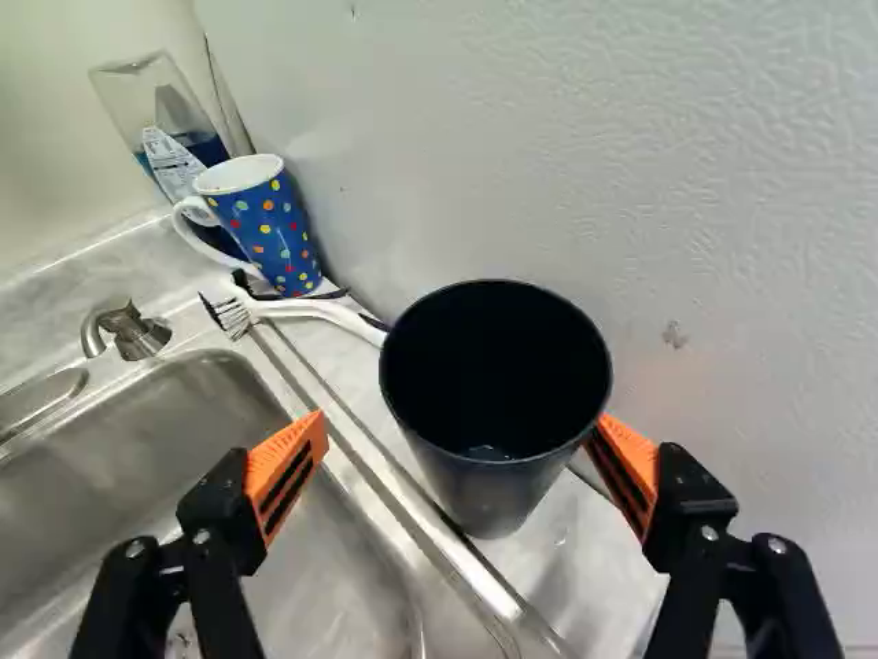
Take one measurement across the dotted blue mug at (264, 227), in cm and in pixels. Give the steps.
Physical span ≈ 12.7 cm
Edge pixels: (202, 252), (302, 213)
Span in the image = √((302 − 202)² + (252 − 213)²) = 107 px
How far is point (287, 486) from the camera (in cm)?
14.2
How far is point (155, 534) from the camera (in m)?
0.41
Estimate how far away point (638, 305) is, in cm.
13.9
